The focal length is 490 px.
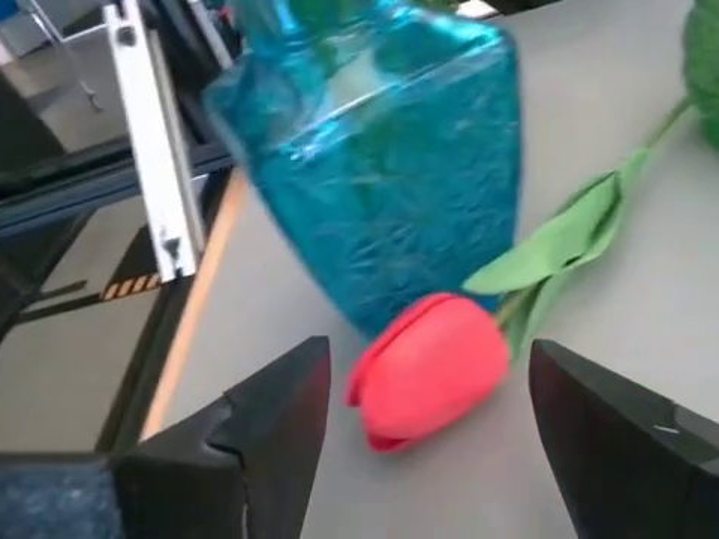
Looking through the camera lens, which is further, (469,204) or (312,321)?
(312,321)

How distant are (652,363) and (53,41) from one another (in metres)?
5.079

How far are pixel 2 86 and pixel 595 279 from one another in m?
2.909

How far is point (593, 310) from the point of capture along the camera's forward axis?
152 mm

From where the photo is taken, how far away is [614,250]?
0.167 m

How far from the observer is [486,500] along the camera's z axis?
12.2cm

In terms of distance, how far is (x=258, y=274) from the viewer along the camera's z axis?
228 millimetres

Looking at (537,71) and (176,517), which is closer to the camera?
(176,517)

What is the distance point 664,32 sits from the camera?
0.798 ft

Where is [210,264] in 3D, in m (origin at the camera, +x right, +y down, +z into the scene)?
(-0.075, -0.003, 0.251)

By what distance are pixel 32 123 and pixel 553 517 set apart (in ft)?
9.634

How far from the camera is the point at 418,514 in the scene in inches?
4.96

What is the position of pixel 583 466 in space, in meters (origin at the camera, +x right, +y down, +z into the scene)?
(0.038, 0.034, 0.080)

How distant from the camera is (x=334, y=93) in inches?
4.09

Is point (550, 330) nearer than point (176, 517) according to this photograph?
No

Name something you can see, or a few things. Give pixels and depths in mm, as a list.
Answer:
- red tulip bud (430, 369): 121 mm

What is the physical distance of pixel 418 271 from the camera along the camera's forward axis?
129 millimetres
